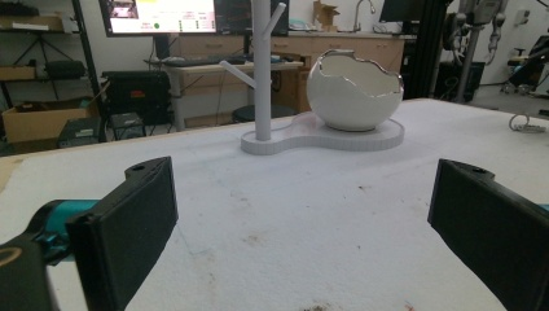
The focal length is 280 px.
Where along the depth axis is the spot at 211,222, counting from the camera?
225 mm

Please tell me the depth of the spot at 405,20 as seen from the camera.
2839 mm

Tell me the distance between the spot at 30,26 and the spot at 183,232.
2784 mm

